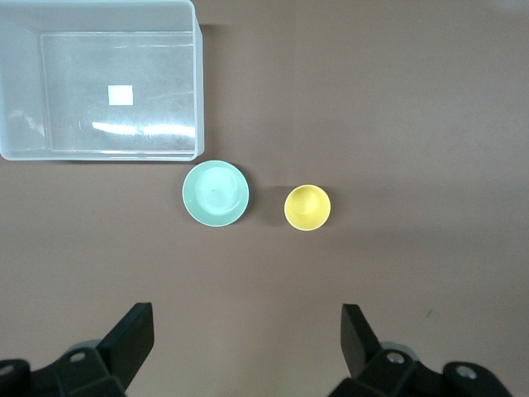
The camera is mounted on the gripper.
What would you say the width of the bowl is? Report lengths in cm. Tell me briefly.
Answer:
12.3 cm
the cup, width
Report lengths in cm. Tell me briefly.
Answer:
roughly 8.3 cm
